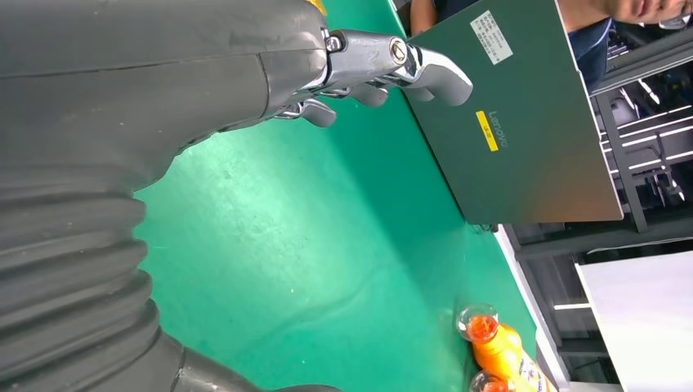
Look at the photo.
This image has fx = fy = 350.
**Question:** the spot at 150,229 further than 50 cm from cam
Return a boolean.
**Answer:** False

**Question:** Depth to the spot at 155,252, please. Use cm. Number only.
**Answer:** 21

